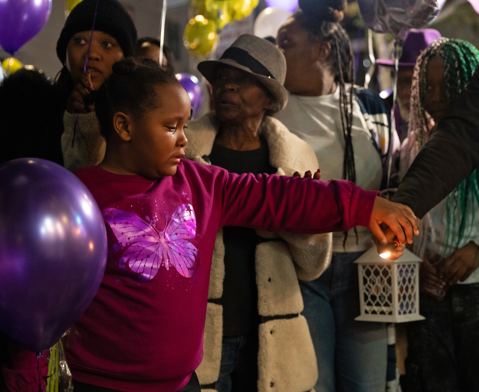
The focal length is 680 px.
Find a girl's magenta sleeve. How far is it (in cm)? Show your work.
Position in the image: (295, 203)
Endpoints: (223, 200), (371, 208)
Apparent size = √((371 - 223)² + (208 - 200)²) = 148 px
True size ≈ 38.9 cm
Distance from the camera = focal length × true size / apparent size = 680 × 38.9 / 148 = 178.7 cm
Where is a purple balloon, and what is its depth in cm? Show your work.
Position in the image: (191, 90)
Endpoints: (185, 73), (198, 110)
Apparent size = √((198 - 185)² + (110 - 73)²) = 39 px
True size ≈ 17.5 cm
Distance from the camera = focal length × true size / apparent size = 680 × 17.5 / 39 = 305.1 cm
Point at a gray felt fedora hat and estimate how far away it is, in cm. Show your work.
Position in the image: (253, 63)
Endpoints: (199, 63), (285, 74)
Apparent size = √((285 - 199)² + (74 - 63)²) = 87 px
True size ≈ 24.5 cm
Distance from the camera = focal length × true size / apparent size = 680 × 24.5 / 87 = 191.5 cm
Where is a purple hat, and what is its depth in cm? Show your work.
Position in the image: (413, 46)
Endpoints: (385, 66), (436, 29)
Apparent size = √((436 - 385)² + (66 - 29)²) = 63 px
True size ≈ 22.7 cm
Distance from the camera = focal length × true size / apparent size = 680 × 22.7 / 63 = 245.0 cm
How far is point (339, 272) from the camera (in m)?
2.07
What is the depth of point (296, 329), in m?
1.91
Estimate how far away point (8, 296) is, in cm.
142.5
